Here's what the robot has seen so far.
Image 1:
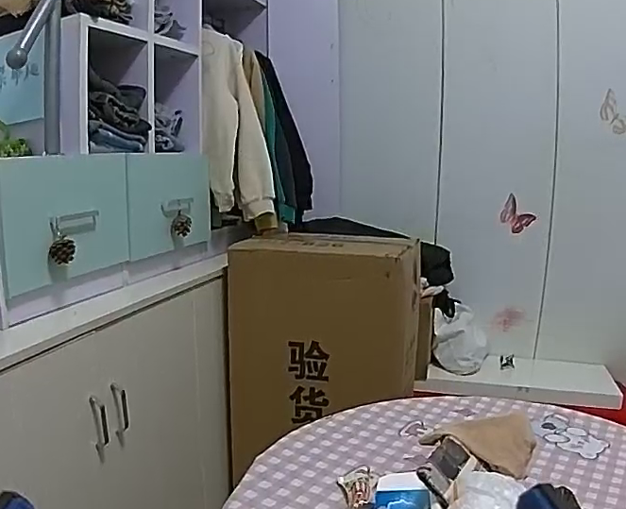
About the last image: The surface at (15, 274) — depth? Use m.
0.93 m
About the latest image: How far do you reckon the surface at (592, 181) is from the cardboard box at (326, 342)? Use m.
1.13 m
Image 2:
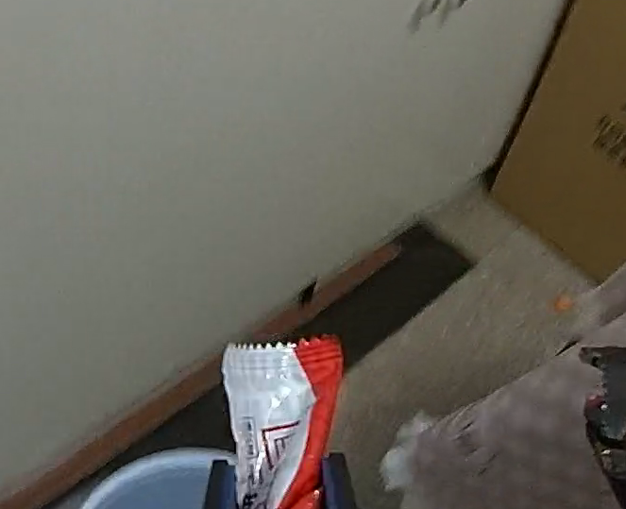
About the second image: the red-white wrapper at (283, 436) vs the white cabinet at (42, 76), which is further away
the white cabinet
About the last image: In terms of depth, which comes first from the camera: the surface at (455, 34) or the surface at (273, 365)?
the surface at (273, 365)
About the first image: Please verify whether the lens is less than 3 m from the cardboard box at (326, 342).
yep
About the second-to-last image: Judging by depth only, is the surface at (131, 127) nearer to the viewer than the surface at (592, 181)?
yep
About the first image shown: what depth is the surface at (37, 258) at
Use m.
0.97 m
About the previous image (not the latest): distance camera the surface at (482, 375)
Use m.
1.81 m
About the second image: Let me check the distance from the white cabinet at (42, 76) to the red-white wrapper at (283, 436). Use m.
0.35 m
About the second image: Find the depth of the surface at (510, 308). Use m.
1.11 m
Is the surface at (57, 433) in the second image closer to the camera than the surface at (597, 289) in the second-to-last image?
yep
